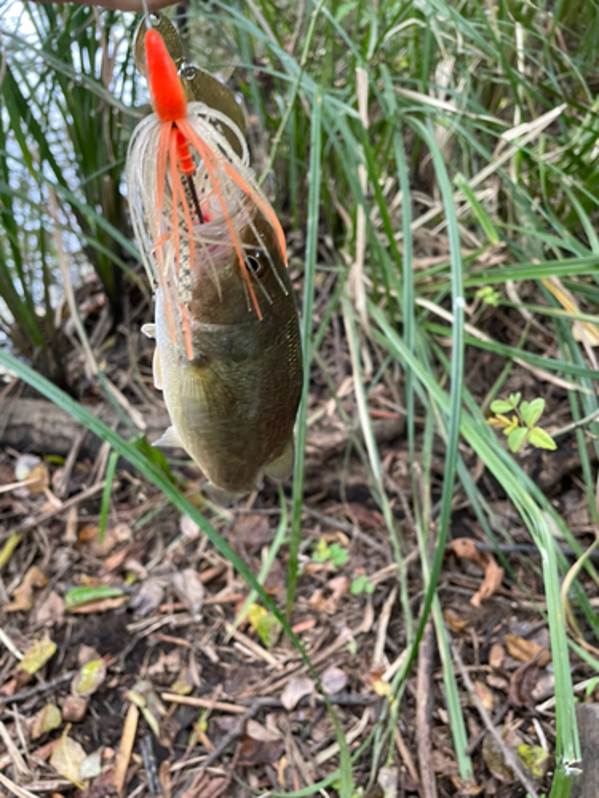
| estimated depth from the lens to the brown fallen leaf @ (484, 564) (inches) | 23.1 |
